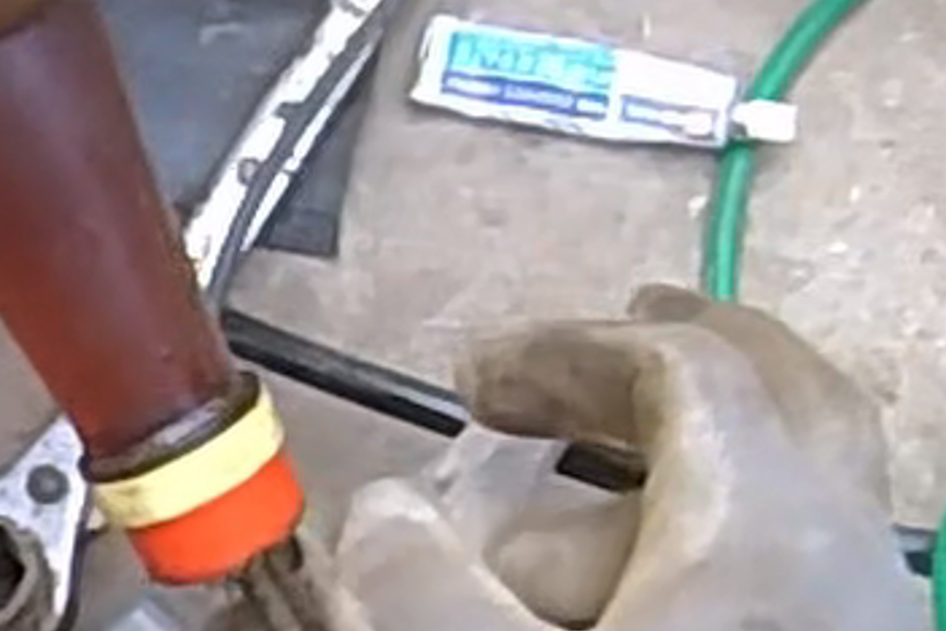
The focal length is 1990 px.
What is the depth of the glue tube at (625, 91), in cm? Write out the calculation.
Edges: (415, 64), (796, 131)
Real size: about 10.4 cm
Size in pixels = sqrt((796 - 415)^2 + (131 - 64)^2) = 387 px
Depth = focal length * real size / size in pixels = 1990 * 10.4 / 387 = 53.5 cm
